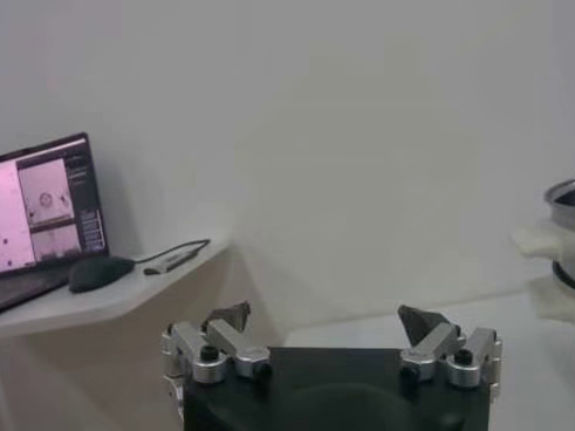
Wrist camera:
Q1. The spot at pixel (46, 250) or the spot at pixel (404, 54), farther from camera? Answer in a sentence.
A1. I'd go with the spot at pixel (46, 250).

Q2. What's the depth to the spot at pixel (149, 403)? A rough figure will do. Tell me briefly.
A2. Approximately 882 mm.

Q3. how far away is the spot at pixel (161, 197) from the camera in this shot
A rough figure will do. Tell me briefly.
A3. Around 799 mm.

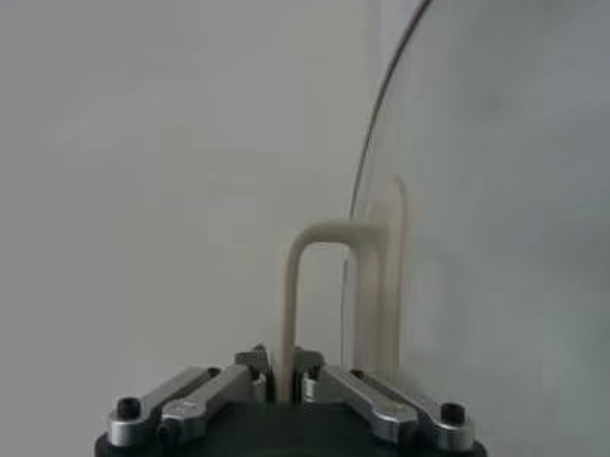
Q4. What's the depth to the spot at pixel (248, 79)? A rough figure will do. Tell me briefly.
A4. Approximately 603 mm.

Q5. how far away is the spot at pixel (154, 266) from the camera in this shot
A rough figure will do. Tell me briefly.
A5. Around 613 mm.

